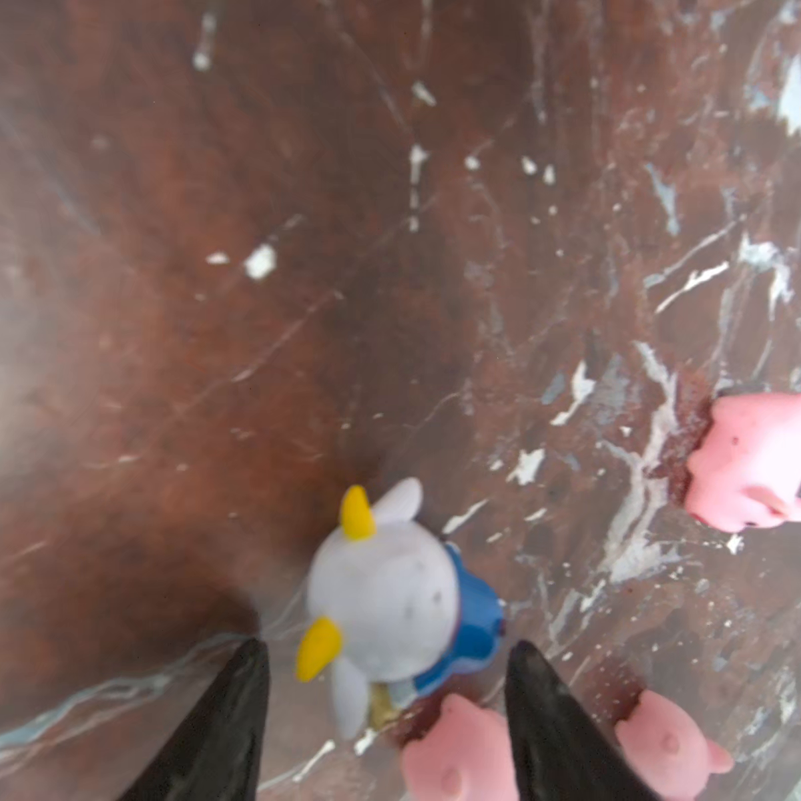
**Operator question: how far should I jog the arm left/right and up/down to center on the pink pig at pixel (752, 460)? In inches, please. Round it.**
Right by 5 inches, then up by 0 inches

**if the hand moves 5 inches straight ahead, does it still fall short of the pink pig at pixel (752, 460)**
No

